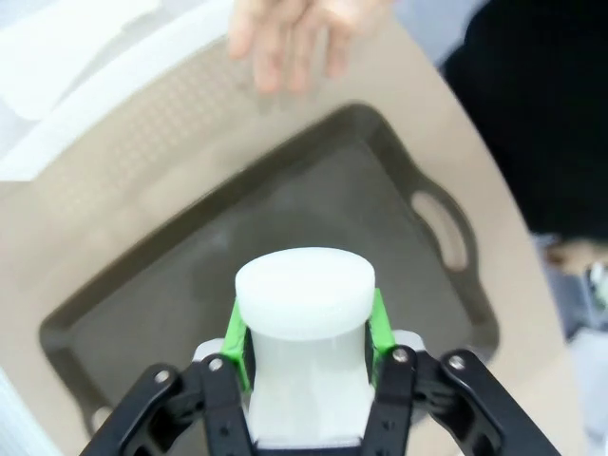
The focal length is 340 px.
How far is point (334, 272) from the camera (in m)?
0.125
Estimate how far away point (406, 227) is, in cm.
30.2
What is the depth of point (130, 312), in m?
0.277
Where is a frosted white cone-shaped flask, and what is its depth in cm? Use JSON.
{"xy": [305, 299], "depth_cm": 11.1}
